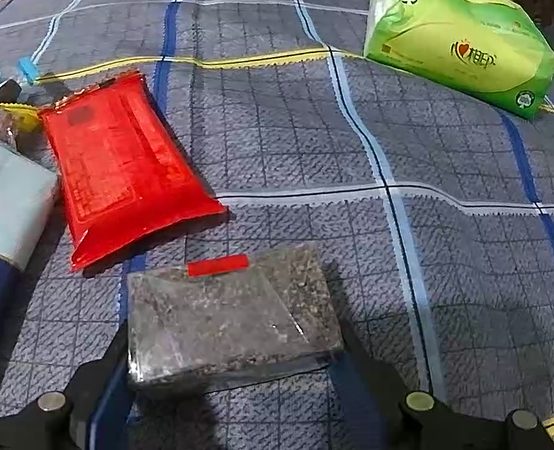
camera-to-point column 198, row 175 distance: 0.160 metres
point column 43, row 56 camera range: 0.217 metres
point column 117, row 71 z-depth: 0.204 metres
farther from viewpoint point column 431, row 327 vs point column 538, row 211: point column 538, row 211
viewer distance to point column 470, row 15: 0.194 metres
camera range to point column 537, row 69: 0.193 metres
